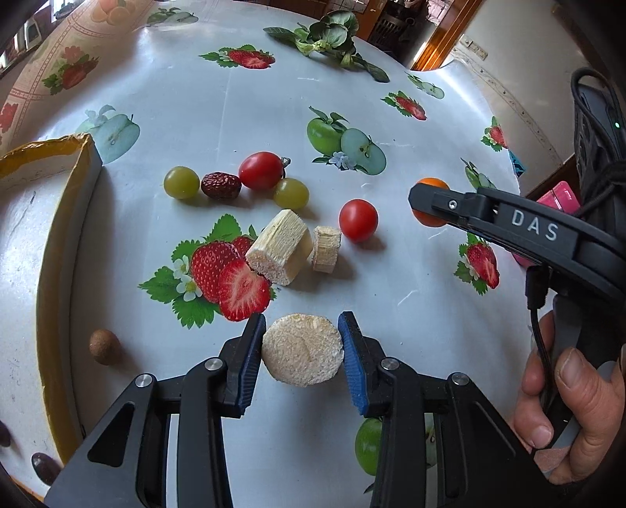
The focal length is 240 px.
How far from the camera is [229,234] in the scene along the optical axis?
0.523 ft

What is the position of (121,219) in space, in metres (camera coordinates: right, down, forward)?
(-0.131, -0.027, 0.139)

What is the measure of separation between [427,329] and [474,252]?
0.396 ft

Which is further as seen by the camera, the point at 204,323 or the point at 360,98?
the point at 360,98

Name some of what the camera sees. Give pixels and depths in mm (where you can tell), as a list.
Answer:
- mandarin (434, 181)
- small brown round fruit (103, 345): 90 mm
- dried red date (220, 185): 153 mm
- pale round cane slice (301, 353): 97 mm

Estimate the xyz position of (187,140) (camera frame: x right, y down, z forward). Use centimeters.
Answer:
(-9.9, -10.1, 17.5)

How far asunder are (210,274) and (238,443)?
10.7 cm

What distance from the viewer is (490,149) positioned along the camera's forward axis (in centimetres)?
33.6

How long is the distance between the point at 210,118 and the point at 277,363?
209 millimetres

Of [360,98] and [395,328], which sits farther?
[360,98]

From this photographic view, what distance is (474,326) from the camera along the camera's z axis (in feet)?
0.567

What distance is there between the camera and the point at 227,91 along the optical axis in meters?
0.196

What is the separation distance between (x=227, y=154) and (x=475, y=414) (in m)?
0.223

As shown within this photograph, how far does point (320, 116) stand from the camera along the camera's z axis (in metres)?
0.222

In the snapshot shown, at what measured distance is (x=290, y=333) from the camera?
100 mm

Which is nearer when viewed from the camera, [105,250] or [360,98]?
[105,250]

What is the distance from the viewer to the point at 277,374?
9.5cm

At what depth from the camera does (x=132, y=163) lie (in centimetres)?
15.5
